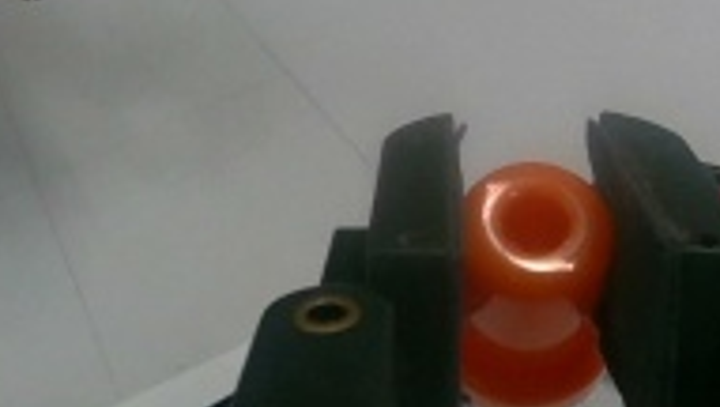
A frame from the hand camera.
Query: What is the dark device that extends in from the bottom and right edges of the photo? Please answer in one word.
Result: Gripper
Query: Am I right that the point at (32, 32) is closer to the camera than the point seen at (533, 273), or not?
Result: no
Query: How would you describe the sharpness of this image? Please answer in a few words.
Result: Somewhat soft and slightly blurry.
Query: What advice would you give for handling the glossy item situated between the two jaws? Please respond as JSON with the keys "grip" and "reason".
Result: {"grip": "Close both jaws gently and evenly on its sides", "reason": "Its rounded, shiny surface may be slippery"}
